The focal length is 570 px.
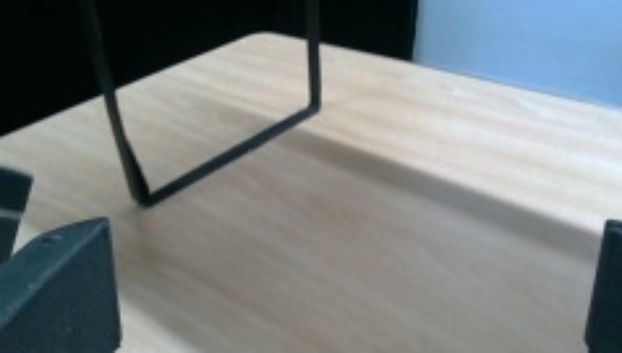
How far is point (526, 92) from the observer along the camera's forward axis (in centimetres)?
49.1

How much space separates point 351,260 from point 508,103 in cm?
24.2

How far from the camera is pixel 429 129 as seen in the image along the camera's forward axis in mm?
439

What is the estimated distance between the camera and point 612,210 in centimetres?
33.7

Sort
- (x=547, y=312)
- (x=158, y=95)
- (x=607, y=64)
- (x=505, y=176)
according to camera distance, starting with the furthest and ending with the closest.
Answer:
(x=607, y=64) → (x=158, y=95) → (x=505, y=176) → (x=547, y=312)

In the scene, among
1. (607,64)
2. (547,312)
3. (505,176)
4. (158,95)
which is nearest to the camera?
(547,312)

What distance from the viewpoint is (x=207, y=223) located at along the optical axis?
34.2 centimetres

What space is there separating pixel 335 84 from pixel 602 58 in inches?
58.15

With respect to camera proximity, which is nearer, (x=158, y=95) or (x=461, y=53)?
(x=158, y=95)

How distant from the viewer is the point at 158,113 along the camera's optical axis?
485 millimetres

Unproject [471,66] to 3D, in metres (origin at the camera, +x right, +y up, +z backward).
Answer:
(0.539, 0.367, -1.947)

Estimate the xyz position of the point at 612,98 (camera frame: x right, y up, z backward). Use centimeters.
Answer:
(91.2, 23.5, -174.5)

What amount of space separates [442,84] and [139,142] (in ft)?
0.870

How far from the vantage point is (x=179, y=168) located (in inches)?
15.57

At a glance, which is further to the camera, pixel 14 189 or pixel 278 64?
pixel 278 64

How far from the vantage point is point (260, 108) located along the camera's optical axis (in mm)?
480

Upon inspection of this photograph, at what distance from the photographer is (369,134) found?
1.427 ft

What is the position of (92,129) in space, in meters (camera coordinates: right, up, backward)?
(-0.181, 0.039, -0.473)

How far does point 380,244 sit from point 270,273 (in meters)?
0.064

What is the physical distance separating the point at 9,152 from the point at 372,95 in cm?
30.1

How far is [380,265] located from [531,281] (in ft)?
0.253

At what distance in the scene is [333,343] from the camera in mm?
257
